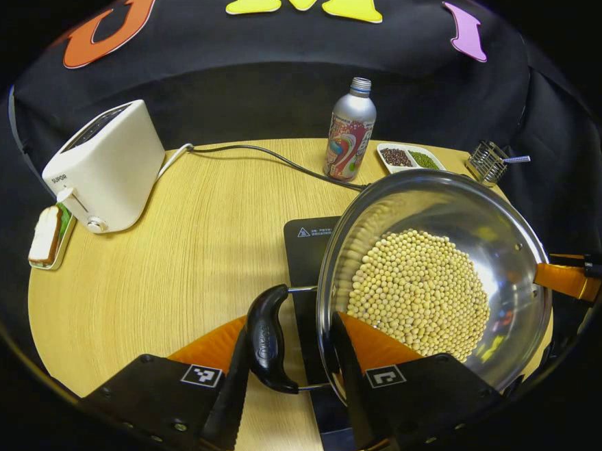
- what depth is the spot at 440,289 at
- Somewhere near 7.3 in.
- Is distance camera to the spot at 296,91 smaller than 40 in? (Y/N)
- Y
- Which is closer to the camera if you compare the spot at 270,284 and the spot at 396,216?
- The spot at 396,216 is the nearer one.
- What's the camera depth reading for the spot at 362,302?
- Around 7.1 in.
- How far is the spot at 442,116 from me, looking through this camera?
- 18.8 in, roughly.
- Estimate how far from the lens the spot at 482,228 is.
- About 7.7 in.
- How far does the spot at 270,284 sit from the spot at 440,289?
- approx 7.5 in
